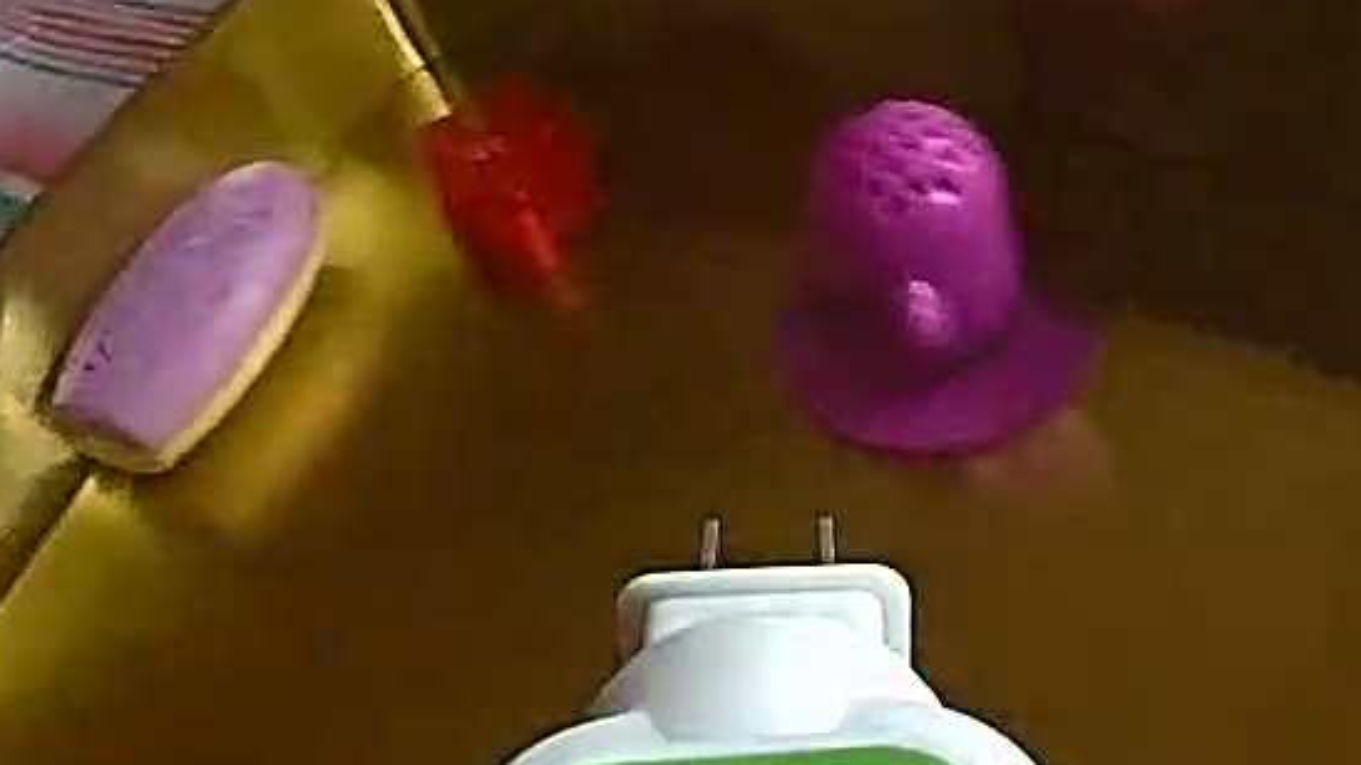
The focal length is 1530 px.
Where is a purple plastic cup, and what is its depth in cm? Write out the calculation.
Location: (915, 341)
Edge pixels: (823, 139), (988, 445)
Size in the image = √((988 - 823)² + (445 - 139)²) = 348 px
Physical size ≈ 5.6 cm
Distance from the camera = focal length · physical size / size in the image = 1530 · 5.6 / 348 = 24.6 cm
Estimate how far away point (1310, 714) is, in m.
0.20
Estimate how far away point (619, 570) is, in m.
0.25
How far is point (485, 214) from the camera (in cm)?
28.6
